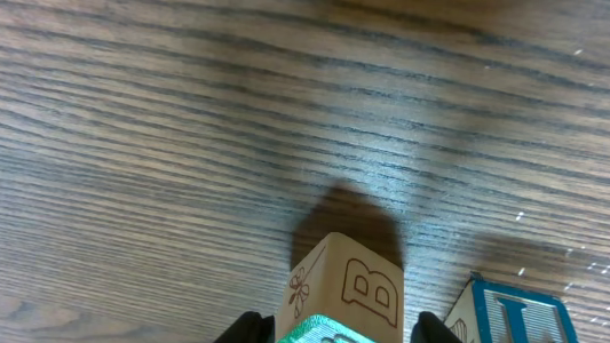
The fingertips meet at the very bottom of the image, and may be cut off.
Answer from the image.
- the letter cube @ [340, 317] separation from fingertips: 0.2 in
